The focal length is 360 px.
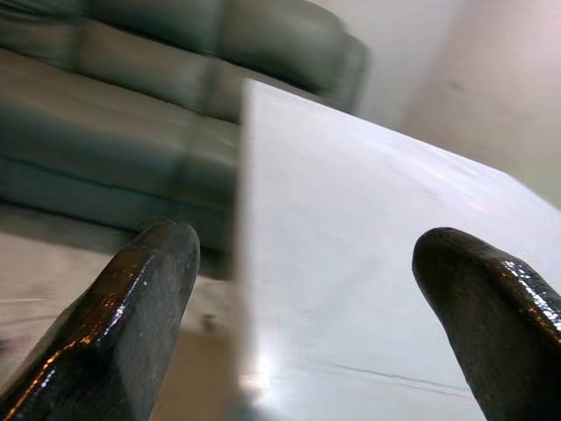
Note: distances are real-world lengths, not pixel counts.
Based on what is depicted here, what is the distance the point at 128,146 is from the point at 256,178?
0.763 meters

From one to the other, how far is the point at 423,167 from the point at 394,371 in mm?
570

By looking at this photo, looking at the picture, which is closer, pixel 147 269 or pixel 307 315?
pixel 147 269

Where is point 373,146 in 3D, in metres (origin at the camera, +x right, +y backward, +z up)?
(0.176, -0.696, 0.126)

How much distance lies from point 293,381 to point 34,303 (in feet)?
3.157

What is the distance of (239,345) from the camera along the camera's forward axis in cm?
17.7

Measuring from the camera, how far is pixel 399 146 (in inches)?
30.32

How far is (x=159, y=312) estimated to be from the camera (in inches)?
2.85

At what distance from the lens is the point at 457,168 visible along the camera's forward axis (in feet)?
2.616

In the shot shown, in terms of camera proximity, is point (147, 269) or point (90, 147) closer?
point (147, 269)

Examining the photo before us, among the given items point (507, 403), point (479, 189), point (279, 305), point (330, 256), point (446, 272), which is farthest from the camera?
point (479, 189)

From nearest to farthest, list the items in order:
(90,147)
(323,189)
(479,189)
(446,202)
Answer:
(323,189)
(446,202)
(479,189)
(90,147)

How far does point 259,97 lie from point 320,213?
0.388 metres

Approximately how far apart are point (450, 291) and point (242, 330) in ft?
0.406

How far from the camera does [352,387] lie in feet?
0.583

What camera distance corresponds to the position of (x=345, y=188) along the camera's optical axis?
0.433 meters

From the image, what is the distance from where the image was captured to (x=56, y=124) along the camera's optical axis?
36.63 inches

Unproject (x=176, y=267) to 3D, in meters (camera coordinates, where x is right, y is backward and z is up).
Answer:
(-0.025, -0.082, -0.013)

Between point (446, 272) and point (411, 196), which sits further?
point (411, 196)

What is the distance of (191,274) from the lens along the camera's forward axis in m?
0.096

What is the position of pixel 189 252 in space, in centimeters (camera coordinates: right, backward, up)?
(-2.5, -9.3, -1.1)

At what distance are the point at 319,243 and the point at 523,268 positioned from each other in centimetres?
22.2

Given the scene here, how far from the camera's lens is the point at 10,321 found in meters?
0.828
